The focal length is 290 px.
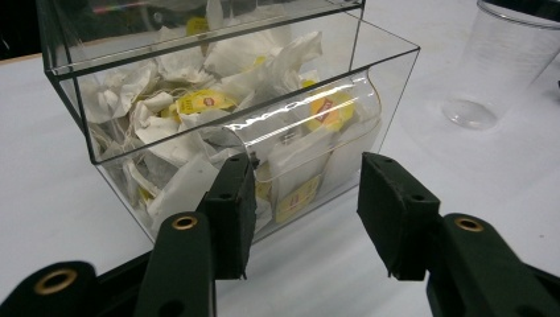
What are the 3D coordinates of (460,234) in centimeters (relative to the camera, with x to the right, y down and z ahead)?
(4.1, 1.7, 6.3)

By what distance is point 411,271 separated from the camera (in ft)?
0.25

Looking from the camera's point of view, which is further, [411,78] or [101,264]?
[411,78]

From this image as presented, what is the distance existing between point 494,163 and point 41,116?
15.39 inches

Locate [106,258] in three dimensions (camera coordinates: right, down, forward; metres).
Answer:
(-0.103, 0.060, 0.170)

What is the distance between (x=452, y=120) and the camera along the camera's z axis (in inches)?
10.24

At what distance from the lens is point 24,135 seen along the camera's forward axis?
240mm

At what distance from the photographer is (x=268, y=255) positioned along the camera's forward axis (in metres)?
0.17

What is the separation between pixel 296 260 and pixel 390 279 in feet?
0.18

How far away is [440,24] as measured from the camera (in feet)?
1.38

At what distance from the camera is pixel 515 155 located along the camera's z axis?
0.760ft

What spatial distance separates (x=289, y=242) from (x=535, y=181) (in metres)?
0.19

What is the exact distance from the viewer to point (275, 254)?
0.17 meters

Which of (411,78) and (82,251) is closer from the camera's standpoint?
(82,251)

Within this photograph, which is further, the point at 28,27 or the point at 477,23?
the point at 28,27

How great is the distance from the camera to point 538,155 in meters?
0.23

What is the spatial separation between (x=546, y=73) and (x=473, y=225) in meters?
0.38
